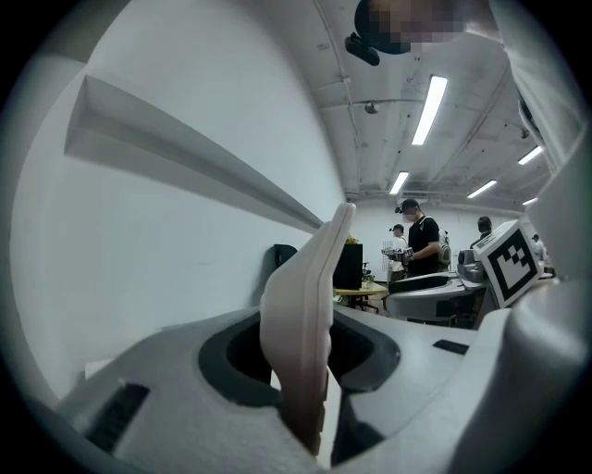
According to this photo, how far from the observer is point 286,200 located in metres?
1.011

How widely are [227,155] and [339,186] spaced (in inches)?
124.24

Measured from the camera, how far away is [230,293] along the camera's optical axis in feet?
2.165

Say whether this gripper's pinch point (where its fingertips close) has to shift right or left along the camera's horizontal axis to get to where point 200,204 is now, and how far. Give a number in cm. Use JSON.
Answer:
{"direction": "left", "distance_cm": 40.2}

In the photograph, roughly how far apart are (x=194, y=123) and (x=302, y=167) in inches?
35.27

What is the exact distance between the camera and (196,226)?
1.625 feet

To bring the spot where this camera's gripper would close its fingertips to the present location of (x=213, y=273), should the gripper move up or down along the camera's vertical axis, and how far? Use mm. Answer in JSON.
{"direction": "down", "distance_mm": 124}

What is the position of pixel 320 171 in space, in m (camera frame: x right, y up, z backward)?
(0.296, 0.758, -1.584)

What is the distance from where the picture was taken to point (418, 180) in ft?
10.464

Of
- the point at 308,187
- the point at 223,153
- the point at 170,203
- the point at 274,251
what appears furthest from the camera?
the point at 308,187

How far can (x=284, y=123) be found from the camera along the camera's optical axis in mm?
791

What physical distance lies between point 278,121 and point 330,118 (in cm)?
161.2

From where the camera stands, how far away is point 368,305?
2281 millimetres

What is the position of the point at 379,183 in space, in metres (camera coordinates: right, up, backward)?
(2.600, 1.583, -3.822)

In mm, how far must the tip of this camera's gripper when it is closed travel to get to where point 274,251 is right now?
945

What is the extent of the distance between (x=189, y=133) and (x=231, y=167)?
0.240 m

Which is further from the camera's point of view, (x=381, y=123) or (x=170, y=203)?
(x=381, y=123)

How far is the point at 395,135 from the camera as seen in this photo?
1971 mm

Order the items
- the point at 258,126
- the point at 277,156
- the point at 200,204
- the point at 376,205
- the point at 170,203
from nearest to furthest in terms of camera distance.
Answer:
1. the point at 170,203
2. the point at 200,204
3. the point at 258,126
4. the point at 277,156
5. the point at 376,205

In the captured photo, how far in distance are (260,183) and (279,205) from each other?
0.356 m

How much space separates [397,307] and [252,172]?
689 mm

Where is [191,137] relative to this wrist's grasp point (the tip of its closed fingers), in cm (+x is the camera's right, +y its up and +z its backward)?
(-35.0, 37.4, -23.1)

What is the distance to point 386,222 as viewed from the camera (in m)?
4.042

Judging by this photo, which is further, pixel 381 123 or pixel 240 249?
pixel 381 123

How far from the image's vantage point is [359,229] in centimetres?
438.0

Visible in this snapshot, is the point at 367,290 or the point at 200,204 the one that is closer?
the point at 200,204

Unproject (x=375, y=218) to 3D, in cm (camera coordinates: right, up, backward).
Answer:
(260.1, 54.9, -421.9)
